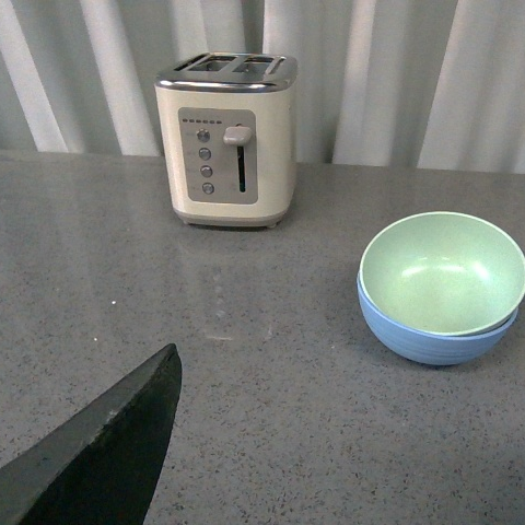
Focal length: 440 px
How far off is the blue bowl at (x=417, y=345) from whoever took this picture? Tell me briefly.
Estimated at 333 mm.
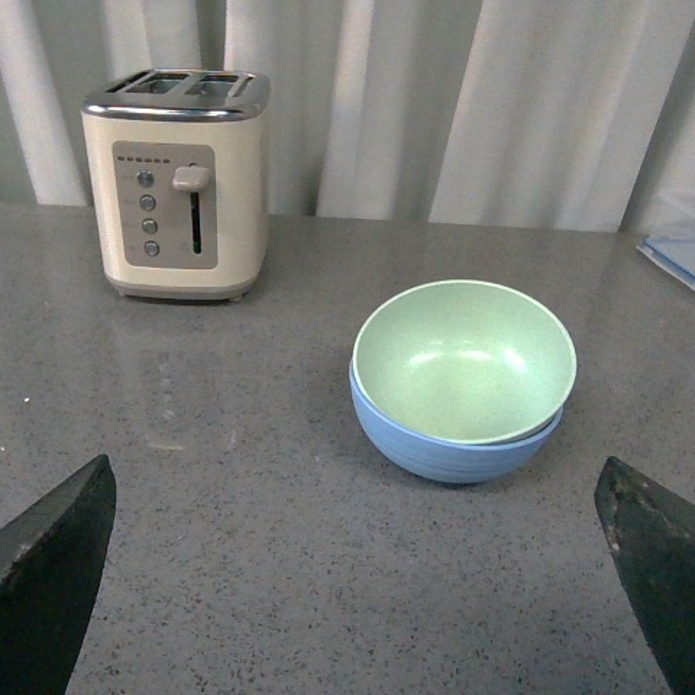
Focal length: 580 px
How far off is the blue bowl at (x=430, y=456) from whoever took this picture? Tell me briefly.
Estimated at 332 mm.
